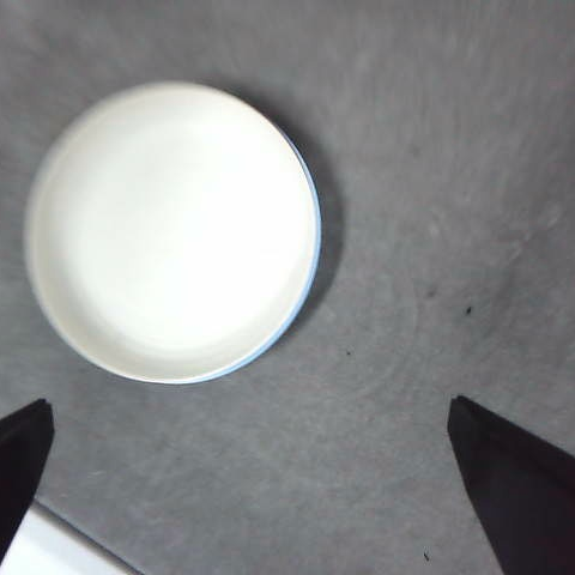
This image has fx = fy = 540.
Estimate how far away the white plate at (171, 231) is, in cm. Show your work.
True span ≈ 20.9 cm
Opposite edges: (172, 83), (172, 383)
Span in the image = 383 − 83 = 300 px
Depth = focal length × true span ÷ span in the image = 540 × 20.9 ÷ 300 = 37.6 cm
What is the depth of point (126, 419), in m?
0.394
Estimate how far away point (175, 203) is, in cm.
39.0
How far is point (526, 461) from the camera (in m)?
0.092
